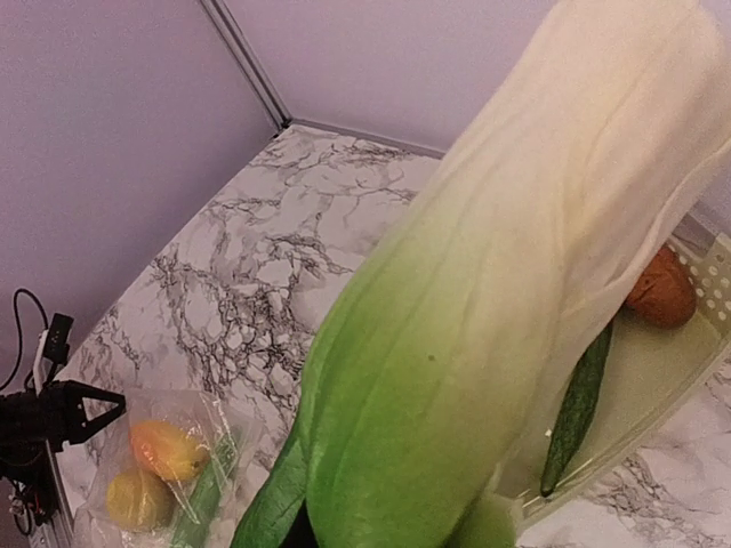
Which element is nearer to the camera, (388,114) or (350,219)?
(350,219)

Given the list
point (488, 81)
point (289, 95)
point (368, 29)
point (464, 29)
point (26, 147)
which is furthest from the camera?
point (289, 95)

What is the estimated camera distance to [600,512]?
8.39 inches

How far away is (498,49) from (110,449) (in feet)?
2.144

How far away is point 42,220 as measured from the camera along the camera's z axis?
51.8 centimetres

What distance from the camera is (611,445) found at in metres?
0.236

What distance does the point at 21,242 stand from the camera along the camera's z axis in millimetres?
499

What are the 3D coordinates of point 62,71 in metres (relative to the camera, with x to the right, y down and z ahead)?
(-0.474, -0.322, 0.453)

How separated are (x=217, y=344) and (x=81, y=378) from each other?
0.301 m

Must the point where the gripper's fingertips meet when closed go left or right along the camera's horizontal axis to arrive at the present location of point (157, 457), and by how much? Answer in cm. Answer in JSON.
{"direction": "left", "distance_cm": 19.9}

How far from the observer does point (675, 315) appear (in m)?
0.235

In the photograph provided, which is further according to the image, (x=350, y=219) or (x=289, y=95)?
(x=289, y=95)

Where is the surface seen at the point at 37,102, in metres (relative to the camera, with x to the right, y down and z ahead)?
(-0.510, -0.270, 0.444)

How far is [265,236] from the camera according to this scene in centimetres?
53.1

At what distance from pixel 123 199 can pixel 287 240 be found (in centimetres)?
35.7

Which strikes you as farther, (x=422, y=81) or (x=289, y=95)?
(x=289, y=95)

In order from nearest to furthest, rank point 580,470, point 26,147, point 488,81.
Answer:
point 580,470 → point 488,81 → point 26,147

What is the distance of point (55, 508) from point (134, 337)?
0.303 meters

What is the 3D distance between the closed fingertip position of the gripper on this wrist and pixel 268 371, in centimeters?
32.4

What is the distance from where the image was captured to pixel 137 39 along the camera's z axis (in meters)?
0.521

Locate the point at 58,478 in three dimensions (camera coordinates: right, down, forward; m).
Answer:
(-0.445, 0.311, 0.414)

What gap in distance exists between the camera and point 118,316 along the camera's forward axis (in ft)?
1.864

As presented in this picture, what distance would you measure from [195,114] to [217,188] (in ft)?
0.519

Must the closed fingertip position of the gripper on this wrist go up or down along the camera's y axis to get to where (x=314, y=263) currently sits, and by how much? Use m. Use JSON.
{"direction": "up", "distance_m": 0.061}

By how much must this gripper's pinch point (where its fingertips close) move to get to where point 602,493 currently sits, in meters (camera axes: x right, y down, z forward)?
(0.181, 0.113, 0.127)

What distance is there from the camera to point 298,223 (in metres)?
0.520

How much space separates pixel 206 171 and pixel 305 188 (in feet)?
0.917
